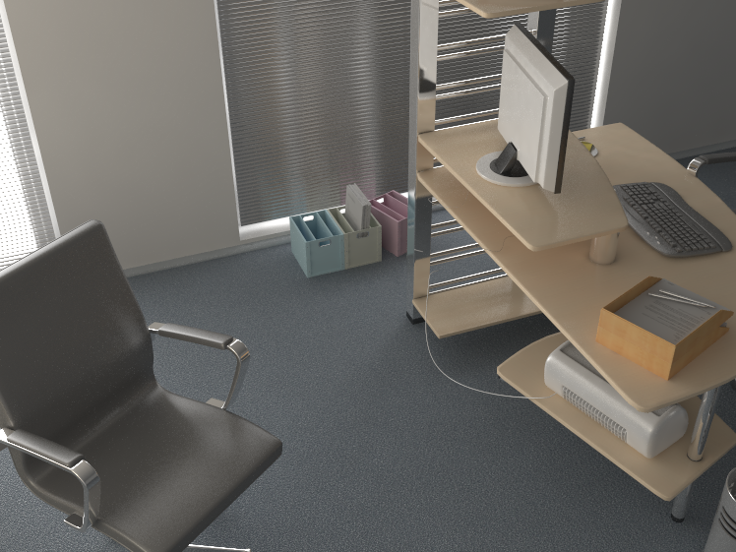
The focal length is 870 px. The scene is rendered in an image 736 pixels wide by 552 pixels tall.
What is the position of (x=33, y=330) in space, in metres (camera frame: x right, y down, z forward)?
(-0.87, 0.14, 2.26)

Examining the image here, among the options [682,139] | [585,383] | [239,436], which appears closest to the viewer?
[239,436]

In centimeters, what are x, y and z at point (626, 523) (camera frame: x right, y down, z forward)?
(83, 80, 285)

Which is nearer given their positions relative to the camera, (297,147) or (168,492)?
(168,492)

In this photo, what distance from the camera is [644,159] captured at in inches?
132

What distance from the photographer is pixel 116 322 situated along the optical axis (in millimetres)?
2454

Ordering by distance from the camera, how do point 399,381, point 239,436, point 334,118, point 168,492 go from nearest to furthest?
point 168,492 < point 239,436 < point 399,381 < point 334,118

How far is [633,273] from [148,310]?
2.10 metres

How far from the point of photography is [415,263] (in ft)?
11.6

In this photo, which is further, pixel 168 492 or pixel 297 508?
pixel 297 508

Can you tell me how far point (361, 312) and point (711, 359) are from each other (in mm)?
1702

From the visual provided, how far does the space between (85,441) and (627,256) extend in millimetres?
1751

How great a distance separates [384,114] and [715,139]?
2.06 metres

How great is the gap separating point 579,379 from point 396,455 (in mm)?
714

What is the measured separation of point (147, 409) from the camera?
2585 mm

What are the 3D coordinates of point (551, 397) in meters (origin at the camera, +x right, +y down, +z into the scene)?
(0.61, 0.40, 2.93)

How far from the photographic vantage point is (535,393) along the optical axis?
9.68 ft

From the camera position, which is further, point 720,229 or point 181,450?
point 720,229

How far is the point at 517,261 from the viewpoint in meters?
2.79

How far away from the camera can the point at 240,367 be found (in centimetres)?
239

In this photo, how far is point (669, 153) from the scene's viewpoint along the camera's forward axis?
194 inches

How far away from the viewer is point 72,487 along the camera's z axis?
7.62ft

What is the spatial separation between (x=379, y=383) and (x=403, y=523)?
686 millimetres
